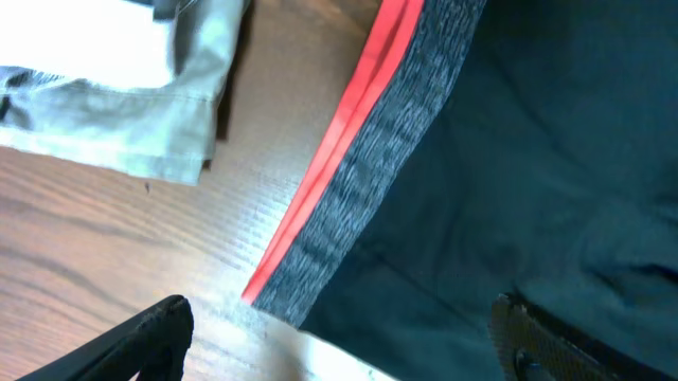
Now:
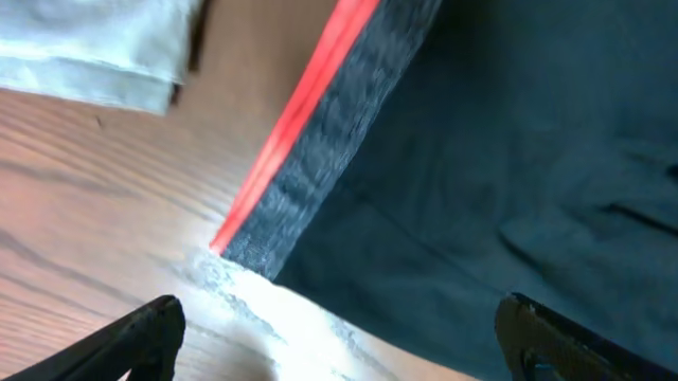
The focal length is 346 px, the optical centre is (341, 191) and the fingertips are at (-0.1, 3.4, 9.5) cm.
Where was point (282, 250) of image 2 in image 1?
[305, 303]
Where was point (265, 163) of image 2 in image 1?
[288, 225]
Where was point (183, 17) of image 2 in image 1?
[208, 104]
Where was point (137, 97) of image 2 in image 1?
[174, 172]
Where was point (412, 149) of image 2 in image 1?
[430, 211]
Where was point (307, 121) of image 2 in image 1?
[326, 187]
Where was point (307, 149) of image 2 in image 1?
[327, 213]
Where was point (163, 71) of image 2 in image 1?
[194, 153]
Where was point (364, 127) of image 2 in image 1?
[382, 191]
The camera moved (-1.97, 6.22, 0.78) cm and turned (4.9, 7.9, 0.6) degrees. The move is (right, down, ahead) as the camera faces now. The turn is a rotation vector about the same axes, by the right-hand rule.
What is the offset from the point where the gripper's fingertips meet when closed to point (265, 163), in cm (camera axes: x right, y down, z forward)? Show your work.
Same point in image 1: (288, 225)
Lens distortion: small
Without the rotation = (288, 225) rotated by (-4.9, -7.9, -0.6) degrees = (237, 258)
Shift in y = 258 - 163 = 95 px
Pixels from centre = 258 - 191 = 67 px
Depth = (focal length · move down - pixels from centre · move ahead) / shift = (346 · 6.22 - 67 · 0.78) / 95 = (2152.12 - 52.26) / 95 = 2099.86 / 95 = 22.1 cm
Right of the camera = (x - centre x) · depth / focal length = (265 - 341) · 22.1 / 346 = -4.9 cm
Down from the camera = (y - centre y) · depth / focal length = (163 - 191) · 22.1 / 346 = -1.8 cm
Offset = (right, down, depth) - fingertips = (-4.9, -1.8, 22.1) - (-0.1, 3.4, 9.5) = (-4.8, -5.2, 12.6) cm
Between the fingers? no
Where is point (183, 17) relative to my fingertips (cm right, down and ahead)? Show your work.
Same point in image 1: (208, 104)
Lens distortion: small
Without the rotation = (208, 104) rotated by (-4.9, -7.9, -0.6) degrees = (152, 132)
Shift in y = 132 - 17 = 115 px
Pixels from centre = 132 - 191 = -59 px
Depth = (focal length · move down - pixels from centre · move ahead) / shift = (346 · 6.22 - (-59) · 0.78) / 115 = (2152.12 - (-46.02)) / 115 = 2198.14 / 115 = 19.1 cm
Right of the camera = (x - centre x) · depth / focal length = (183 - 341) · 19.1 / 346 = -8.7 cm
Down from the camera = (y - centre y) · depth / focal length = (17 - 191) · 19.1 / 346 = -9.6 cm
Offset = (right, down, depth) - fingertips = (-8.7, -9.6, 19.1) - (-0.1, 3.4, 9.5) = (-8.6, -13.0, 9.6) cm
Between the fingers? no
